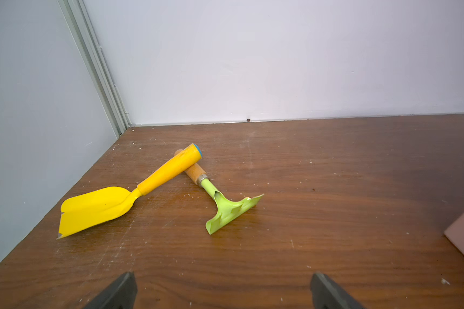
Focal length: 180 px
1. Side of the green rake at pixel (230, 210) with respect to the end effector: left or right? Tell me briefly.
It's right for the green rake at pixel (230, 210).
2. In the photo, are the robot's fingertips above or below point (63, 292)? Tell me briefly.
In the photo, the robot's fingertips are above point (63, 292).
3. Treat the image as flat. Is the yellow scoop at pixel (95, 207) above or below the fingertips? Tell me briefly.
In the image, the yellow scoop at pixel (95, 207) is above the fingertips.
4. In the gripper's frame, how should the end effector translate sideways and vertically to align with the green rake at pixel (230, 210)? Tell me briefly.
Move the gripper 1.2 cm right and 6.5 cm down.
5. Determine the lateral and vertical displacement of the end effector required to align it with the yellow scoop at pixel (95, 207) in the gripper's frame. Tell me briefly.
Shift 18.4 cm left and 8.0 cm down.
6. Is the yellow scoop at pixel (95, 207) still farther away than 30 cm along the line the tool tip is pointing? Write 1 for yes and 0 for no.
0
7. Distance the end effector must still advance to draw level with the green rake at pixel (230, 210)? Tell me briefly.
The green rake at pixel (230, 210) is 12.7 cm ahead.
